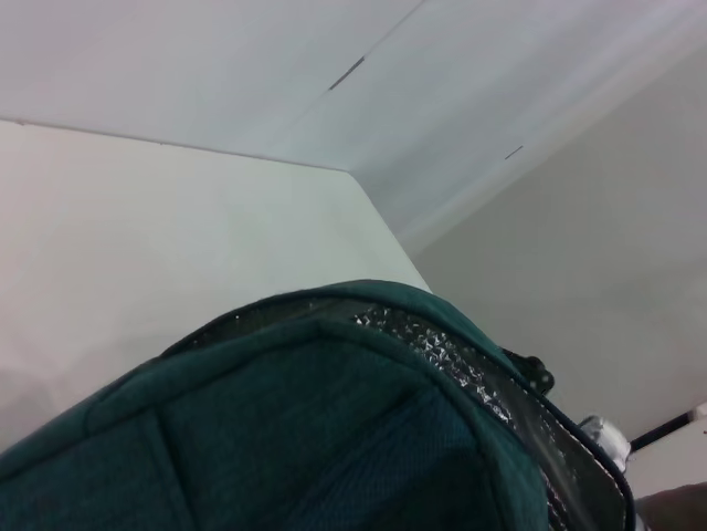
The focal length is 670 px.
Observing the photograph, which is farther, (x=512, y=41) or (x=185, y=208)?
(x=512, y=41)

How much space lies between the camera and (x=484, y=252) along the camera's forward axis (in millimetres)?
1720

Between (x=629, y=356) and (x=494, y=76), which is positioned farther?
(x=629, y=356)

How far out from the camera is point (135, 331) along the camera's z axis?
0.413 m

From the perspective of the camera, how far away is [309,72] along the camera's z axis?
578mm

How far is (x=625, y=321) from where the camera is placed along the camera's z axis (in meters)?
1.633

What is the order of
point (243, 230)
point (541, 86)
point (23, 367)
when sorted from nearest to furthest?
point (23, 367) → point (243, 230) → point (541, 86)

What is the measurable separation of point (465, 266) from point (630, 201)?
41.5 cm

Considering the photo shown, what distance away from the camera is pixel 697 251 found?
5.078ft

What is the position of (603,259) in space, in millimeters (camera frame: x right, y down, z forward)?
(616, -23, 1622)

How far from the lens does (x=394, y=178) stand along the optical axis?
1.012 meters

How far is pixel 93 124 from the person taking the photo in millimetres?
473

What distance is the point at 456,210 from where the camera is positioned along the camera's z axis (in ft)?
5.091

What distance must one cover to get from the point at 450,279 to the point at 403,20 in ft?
4.010

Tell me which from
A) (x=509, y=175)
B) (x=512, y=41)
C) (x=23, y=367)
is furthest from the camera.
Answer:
(x=509, y=175)

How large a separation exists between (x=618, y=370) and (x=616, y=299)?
0.585ft

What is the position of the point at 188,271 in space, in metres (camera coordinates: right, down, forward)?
(-0.114, 0.002, 0.488)

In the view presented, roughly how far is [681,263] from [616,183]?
0.773ft

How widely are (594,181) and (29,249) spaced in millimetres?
1447

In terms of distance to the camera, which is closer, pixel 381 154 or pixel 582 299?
pixel 381 154

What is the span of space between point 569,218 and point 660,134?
0.267 metres

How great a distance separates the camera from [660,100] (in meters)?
1.516

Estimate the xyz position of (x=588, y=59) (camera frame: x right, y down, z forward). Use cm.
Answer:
(36.5, -31.6, 102.4)
